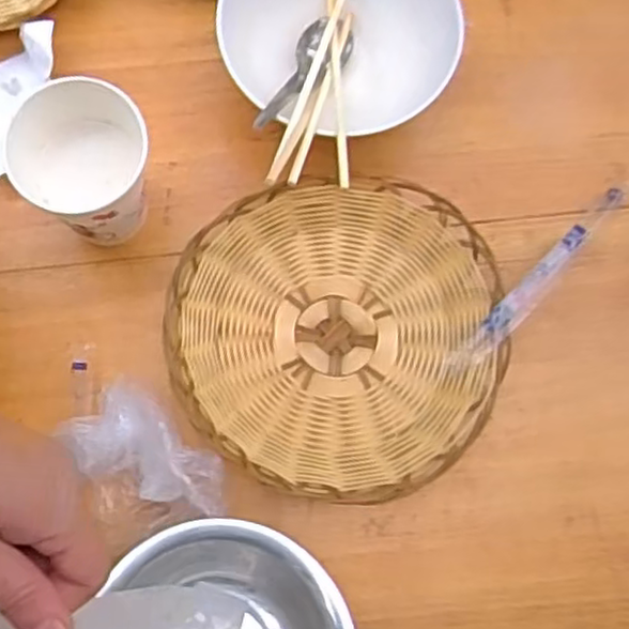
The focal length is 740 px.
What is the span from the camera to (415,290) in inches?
21.35

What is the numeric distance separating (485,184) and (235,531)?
317 mm

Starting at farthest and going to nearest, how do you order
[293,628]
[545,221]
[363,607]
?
[545,221], [363,607], [293,628]

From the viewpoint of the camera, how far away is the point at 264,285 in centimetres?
54.5

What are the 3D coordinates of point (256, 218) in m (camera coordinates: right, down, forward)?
(-0.042, -0.069, 0.538)

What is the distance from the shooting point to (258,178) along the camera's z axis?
570mm

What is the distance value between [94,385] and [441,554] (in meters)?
0.271

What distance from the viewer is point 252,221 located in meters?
0.538

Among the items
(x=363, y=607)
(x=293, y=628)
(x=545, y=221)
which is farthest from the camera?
(x=545, y=221)

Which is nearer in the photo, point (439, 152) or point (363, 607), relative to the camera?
point (363, 607)

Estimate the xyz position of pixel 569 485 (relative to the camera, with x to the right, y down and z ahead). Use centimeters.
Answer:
(18.1, 12.2, 54.0)

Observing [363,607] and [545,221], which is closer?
[363,607]

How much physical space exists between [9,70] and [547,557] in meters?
0.540

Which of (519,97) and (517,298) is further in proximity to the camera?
(519,97)

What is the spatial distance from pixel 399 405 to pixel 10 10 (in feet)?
1.398

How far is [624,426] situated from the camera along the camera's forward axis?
1.811 ft

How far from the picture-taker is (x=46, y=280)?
21.20 inches

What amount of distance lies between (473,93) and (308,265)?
19.7 centimetres

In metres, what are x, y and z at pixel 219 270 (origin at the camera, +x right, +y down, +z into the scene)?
(-0.068, -0.032, 0.533)

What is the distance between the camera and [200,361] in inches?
20.33

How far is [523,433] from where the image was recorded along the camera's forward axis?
542 mm

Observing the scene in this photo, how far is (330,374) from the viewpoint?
1.731 feet

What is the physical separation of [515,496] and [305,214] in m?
0.251
